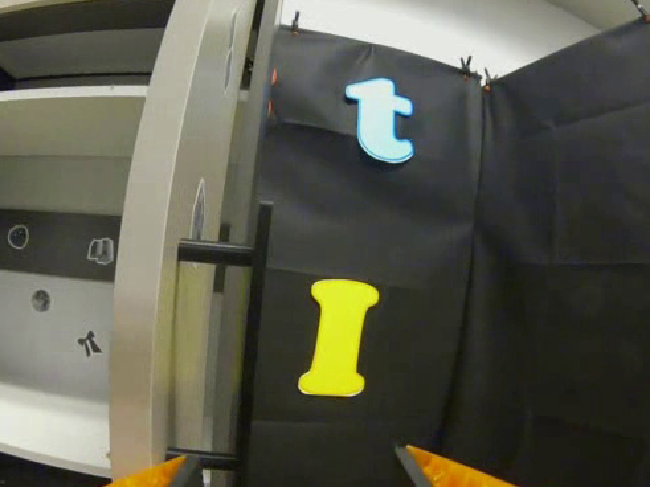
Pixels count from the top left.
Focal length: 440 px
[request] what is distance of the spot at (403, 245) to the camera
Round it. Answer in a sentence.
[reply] The estimated depth of the spot at (403, 245) from the camera is 103 cm.
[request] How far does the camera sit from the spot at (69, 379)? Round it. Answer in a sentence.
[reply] The camera sees the spot at (69, 379) at a depth of 57 cm.
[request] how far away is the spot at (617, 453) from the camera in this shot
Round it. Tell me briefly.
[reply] The spot at (617, 453) is at a depth of 59 cm.
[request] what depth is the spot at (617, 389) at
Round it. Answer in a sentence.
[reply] The distance between the lens and the spot at (617, 389) is 65 cm.
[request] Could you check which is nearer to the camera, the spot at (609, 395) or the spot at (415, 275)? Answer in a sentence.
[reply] Of the spot at (609, 395) and the spot at (415, 275), the shallower in depth is the spot at (609, 395).
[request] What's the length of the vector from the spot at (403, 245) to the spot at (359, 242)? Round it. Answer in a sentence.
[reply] The distance of the spot at (403, 245) from the spot at (359, 242) is about 11 cm.
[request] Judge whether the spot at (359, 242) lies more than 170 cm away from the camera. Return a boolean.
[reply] False
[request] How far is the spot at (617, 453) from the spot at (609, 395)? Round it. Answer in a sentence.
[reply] The vector from the spot at (617, 453) to the spot at (609, 395) has a length of 14 cm.
